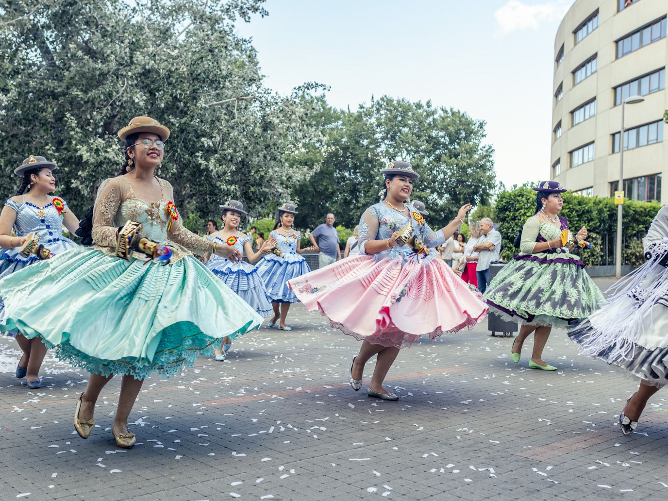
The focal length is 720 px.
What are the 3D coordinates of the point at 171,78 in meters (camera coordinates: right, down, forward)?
(-4.19, -4.42, 18.55)

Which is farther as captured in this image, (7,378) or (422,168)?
(422,168)

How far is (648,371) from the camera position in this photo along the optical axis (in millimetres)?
5042

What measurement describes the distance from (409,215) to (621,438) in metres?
2.79

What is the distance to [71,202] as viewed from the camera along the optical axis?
1942cm

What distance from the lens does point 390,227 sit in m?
6.89

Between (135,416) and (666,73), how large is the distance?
41.0m

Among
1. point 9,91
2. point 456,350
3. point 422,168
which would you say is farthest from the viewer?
point 422,168

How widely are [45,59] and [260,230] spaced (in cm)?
2403

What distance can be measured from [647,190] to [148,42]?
3337cm

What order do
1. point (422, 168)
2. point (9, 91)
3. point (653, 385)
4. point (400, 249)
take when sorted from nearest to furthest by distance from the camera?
point (653, 385) → point (400, 249) → point (9, 91) → point (422, 168)

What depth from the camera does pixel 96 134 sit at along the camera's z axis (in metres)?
18.6

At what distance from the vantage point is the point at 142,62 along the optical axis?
18.1 metres

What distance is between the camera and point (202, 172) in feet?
65.0

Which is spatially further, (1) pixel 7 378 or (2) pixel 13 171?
(2) pixel 13 171

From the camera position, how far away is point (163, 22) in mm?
20081

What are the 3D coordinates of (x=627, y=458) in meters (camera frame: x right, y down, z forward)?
(1.99, 1.41, 4.93)

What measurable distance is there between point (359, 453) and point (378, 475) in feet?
1.73

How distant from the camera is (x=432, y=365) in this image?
353 inches

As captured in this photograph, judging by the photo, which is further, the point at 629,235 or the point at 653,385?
the point at 629,235

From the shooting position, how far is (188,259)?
5124mm

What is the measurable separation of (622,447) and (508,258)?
21118 mm

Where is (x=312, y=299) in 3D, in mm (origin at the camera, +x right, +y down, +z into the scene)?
(-201, 454, 6715)
